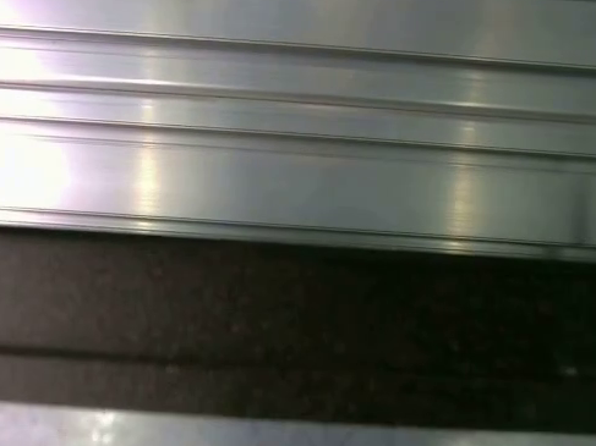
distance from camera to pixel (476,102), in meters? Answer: 0.223m
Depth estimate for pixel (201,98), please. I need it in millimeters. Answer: 220mm
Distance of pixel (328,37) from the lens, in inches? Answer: 8.6in
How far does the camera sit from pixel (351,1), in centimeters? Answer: 22.1cm
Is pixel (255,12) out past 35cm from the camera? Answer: no
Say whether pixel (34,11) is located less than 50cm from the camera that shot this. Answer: yes
